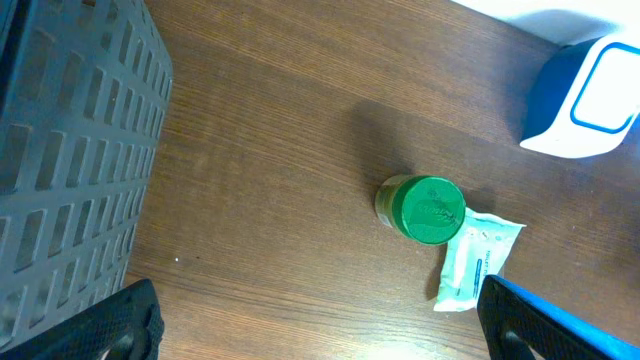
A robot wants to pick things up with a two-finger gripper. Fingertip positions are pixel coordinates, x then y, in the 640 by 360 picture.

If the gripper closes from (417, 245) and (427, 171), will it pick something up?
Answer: Yes

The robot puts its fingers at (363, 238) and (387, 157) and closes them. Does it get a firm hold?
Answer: No

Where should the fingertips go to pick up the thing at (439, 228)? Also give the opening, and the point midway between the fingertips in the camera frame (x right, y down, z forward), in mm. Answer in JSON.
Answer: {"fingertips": [[410, 248], [428, 167]], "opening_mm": 86, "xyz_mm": [102, 28, 338]}

